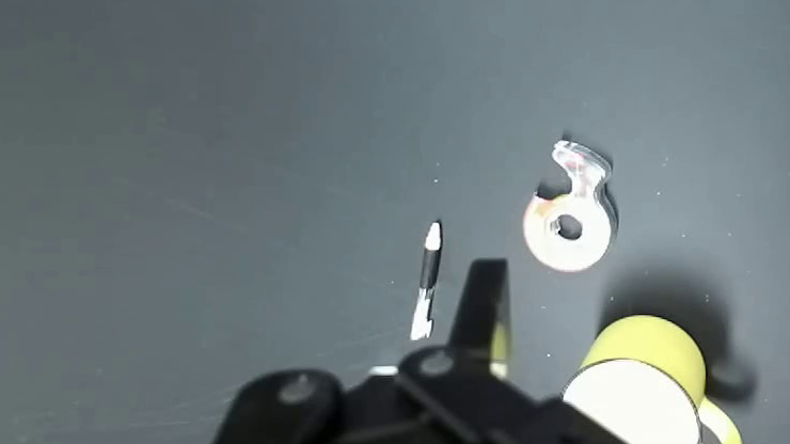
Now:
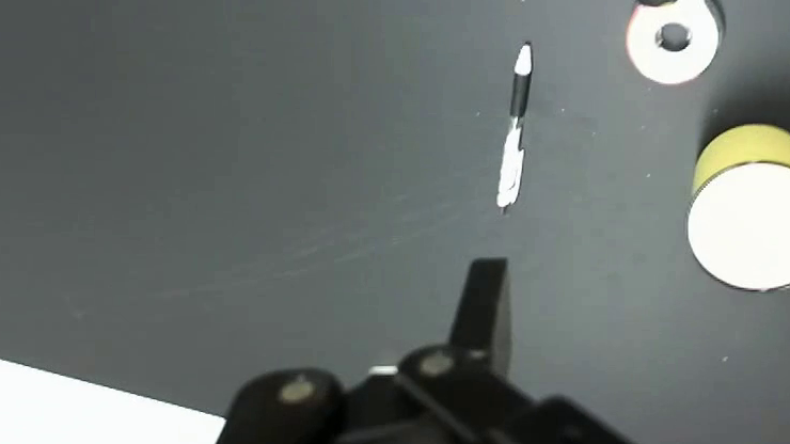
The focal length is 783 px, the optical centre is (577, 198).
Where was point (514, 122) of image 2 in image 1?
[422, 293]
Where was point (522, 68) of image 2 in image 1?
[432, 244]
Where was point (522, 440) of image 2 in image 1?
on the gripper
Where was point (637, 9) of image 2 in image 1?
[534, 199]
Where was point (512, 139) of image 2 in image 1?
[422, 309]
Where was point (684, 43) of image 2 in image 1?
[579, 233]
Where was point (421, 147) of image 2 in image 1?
[338, 310]
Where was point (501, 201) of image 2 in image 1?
hidden
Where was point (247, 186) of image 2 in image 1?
[180, 332]
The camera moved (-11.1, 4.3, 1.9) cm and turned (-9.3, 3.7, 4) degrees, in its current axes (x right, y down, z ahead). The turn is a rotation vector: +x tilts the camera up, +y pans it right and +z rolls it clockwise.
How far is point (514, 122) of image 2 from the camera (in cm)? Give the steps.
Match in image 1: (422, 293)
Lens distortion: small
Without the rotation = (422, 293) rotated by (9.3, -3.7, -4) degrees = (373, 178)
Disparity in x = 373 - 514 = -141 px
Pixels from centre = 373 - 577 = -204 px
Depth = (focal length * move right - pixels from centre * move ahead) / disparity = (783 * (-11.1) - (-204) * 1.9) / (-141) = (-8691.3 - (-387.6)) / (-141) = -8303.7 / (-141) = 58.9 cm
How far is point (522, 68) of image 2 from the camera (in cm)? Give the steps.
Match in image 1: (432, 244)
Lens distortion: small
Without the rotation = (432, 244) rotated by (9.3, -3.7, -4) degrees = (378, 128)
Disparity in x = 378 - 522 = -144 px
Pixels from centre = 378 - 577 = -199 px
Depth = (focal length * move right - pixels from centre * move ahead) / disparity = (783 * (-11.1) - (-199) * 1.9) / (-144) = (-8691.3 - (-378.1)) / (-144) = -8313.2 / (-144) = 57.7 cm
